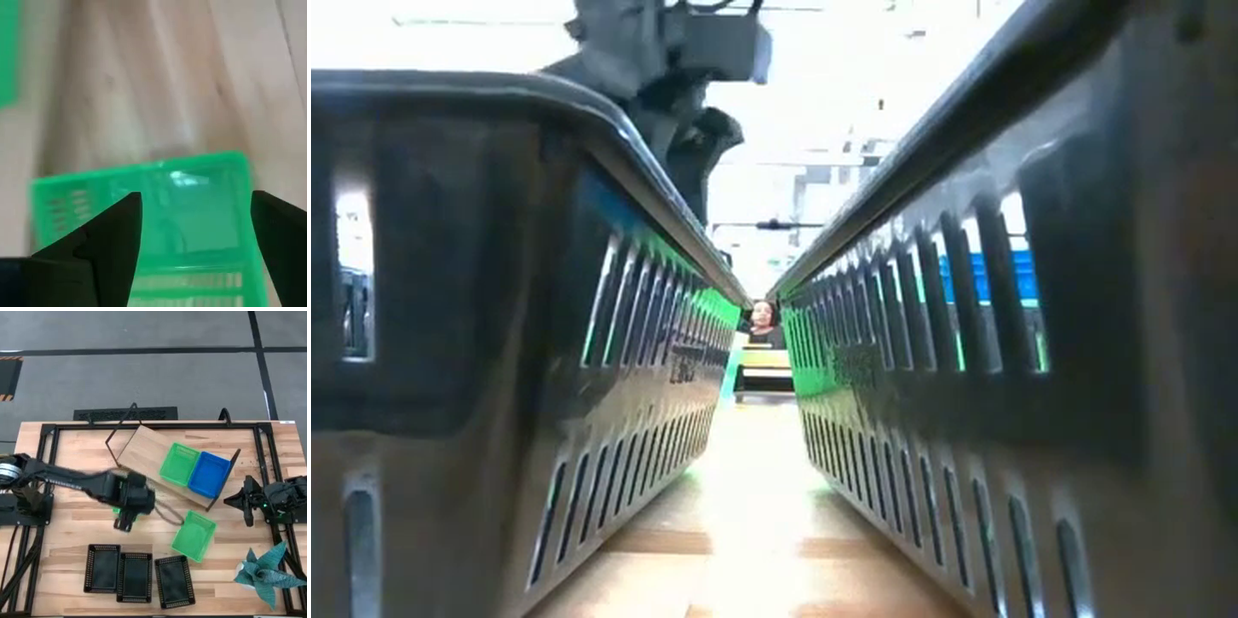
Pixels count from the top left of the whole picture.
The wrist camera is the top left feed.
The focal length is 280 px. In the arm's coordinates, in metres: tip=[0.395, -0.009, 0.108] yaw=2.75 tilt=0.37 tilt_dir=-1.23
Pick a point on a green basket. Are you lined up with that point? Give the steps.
Green basket: at (177, 212)
Where the gripper would land: (218, 173)
Error right in the picture ≈ -0.031 m
Error up in the picture ≈ -0.031 m
Picture right, in the arm's axes = (cos(yaw), sin(yaw)) = (cos(2.75), sin(2.75)) = (-0.924, 0.382)
Picture up, in the arm's axes = (-sin(yaw), cos(yaw)) = (-0.382, -0.924)
Move = error right · picture right + error up · picture up = -0.031 · (-0.924, 0.382) + (-0.031) · (-0.382, -0.924) = (0.040, 0.017) m
New position = tip + move = (0.395, -0.009) + (0.040, 0.017) = (0.435, 0.008) m
Distance to move = √(0.040² + 0.017²) = 0.043 m
Lined up (within 0.02 m)? 0.043 ≥ 0.02, so no
